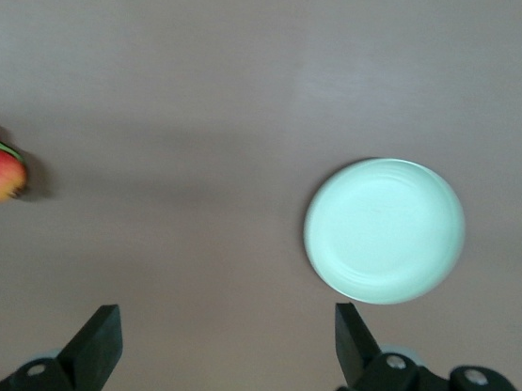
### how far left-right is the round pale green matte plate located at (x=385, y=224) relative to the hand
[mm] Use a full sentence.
The lateral offset of the round pale green matte plate located at (x=385, y=224) from the gripper fingertips is 215 mm to the right.

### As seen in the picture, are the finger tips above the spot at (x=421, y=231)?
No.

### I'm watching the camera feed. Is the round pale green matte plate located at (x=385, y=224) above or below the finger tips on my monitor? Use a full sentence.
In the image, the round pale green matte plate located at (x=385, y=224) is above the finger tips.

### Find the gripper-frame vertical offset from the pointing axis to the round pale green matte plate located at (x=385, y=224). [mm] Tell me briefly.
Move 54 mm down.

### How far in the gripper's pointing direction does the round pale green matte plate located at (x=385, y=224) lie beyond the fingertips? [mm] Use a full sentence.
The forward distance from the fingertips along the approach axis to the round pale green matte plate located at (x=385, y=224) is 380 mm.

